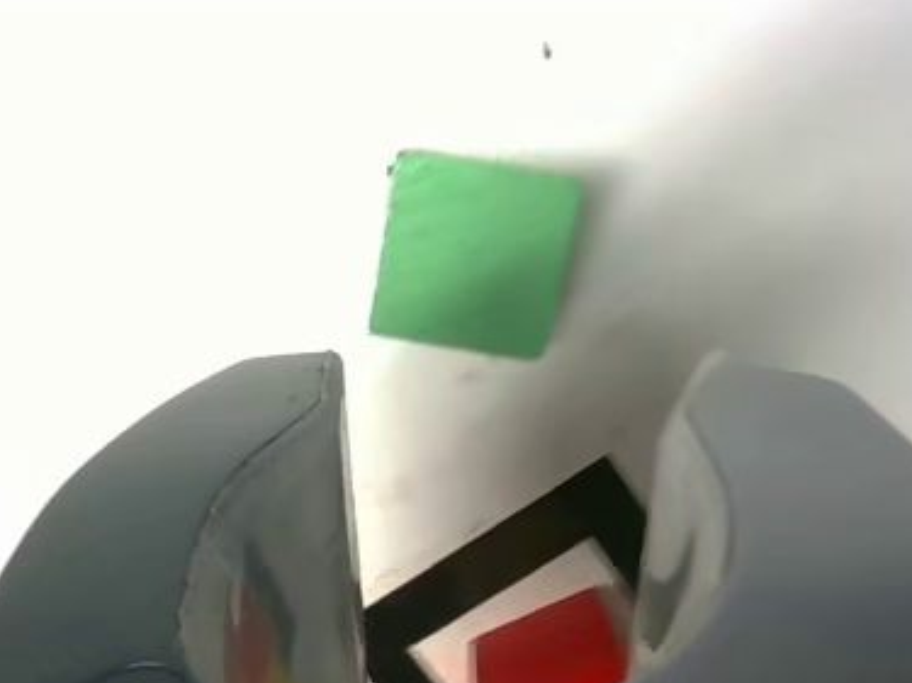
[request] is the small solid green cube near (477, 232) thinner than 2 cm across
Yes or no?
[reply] no
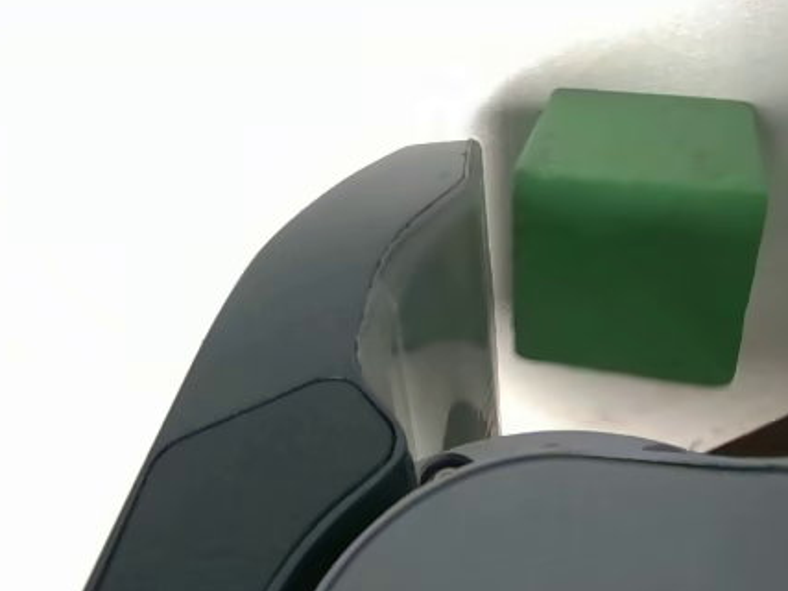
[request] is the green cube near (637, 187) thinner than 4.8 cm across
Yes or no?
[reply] yes
